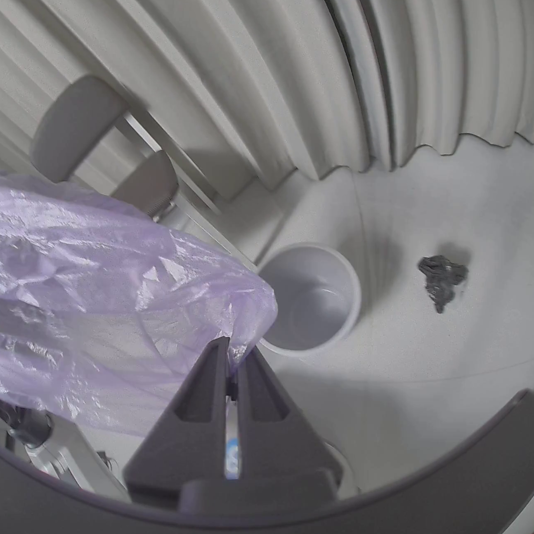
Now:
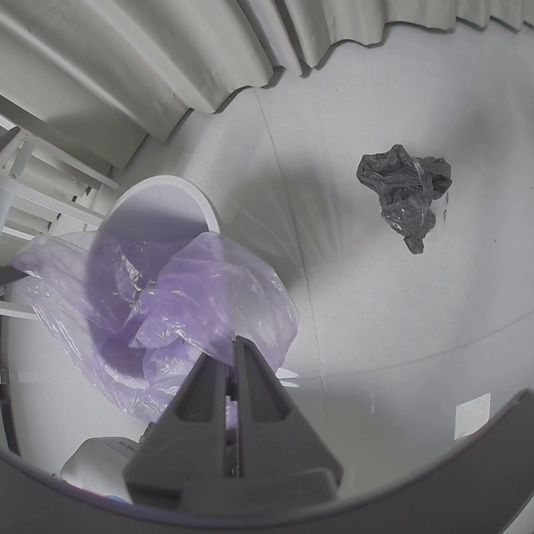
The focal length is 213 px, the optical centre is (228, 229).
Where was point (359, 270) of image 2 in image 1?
[403, 318]
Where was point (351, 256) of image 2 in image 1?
[400, 308]
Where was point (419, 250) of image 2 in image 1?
[442, 312]
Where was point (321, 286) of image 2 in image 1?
[378, 323]
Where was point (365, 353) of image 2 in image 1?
[397, 370]
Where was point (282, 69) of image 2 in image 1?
[374, 159]
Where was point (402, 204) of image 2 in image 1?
[437, 284]
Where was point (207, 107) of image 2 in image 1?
[314, 175]
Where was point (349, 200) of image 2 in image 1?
[406, 273]
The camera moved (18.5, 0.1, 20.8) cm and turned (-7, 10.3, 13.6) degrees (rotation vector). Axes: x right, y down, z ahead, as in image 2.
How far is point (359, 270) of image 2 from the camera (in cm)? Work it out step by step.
In image 1: (403, 318)
Lens distortion: too large to triangulate
Estimated depth: about 30.7 cm
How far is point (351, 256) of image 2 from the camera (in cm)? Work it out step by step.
In image 1: (400, 308)
Lens distortion: too large to triangulate
Estimated depth: about 31.9 cm
